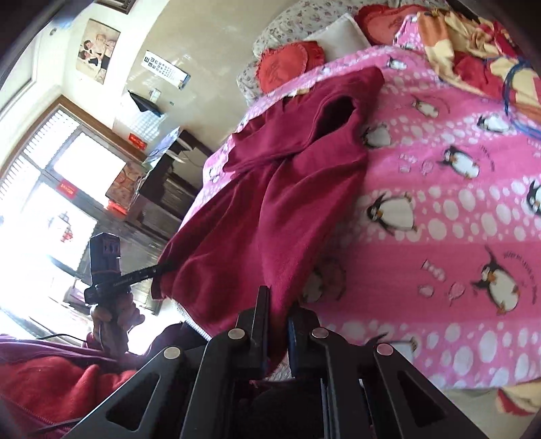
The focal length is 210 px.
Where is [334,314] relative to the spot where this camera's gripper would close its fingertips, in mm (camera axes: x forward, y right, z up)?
(55, 58, -34)

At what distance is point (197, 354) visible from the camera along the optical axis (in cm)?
7.0

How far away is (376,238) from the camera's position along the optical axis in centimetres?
18.6

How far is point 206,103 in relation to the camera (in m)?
1.45

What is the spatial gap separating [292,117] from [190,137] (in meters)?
1.81

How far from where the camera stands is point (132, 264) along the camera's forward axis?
227.0cm

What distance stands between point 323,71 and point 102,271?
26.06 inches

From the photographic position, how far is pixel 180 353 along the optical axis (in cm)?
6.5

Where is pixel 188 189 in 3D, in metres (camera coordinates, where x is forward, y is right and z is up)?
(2.578, -1.119, 0.672)

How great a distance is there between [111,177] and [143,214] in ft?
2.40

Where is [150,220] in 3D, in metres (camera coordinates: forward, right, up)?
(2.123, -1.405, 0.230)

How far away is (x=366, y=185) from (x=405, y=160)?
0.205 feet

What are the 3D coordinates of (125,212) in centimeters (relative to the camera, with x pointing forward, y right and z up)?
(193.4, -166.0, 31.4)

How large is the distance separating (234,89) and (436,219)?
168.4cm

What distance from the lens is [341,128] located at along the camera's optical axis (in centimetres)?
23.4

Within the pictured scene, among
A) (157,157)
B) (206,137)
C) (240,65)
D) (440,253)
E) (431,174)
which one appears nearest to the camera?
(440,253)

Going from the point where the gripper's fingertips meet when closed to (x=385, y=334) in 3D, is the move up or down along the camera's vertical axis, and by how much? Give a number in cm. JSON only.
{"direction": "down", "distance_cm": 4.2}

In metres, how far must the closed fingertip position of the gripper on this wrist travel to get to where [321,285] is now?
0.09

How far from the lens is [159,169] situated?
1560 mm

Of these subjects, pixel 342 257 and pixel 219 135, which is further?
pixel 219 135

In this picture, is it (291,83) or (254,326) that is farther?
(291,83)

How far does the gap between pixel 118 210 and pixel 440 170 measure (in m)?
2.66

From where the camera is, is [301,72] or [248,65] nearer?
[301,72]

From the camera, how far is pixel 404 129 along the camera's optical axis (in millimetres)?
214

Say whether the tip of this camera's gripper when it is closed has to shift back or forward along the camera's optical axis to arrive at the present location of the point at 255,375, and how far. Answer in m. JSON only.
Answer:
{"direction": "back", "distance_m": 0.064}

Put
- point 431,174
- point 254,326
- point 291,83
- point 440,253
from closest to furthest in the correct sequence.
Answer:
point 254,326
point 440,253
point 431,174
point 291,83

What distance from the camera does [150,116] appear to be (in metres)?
1.65
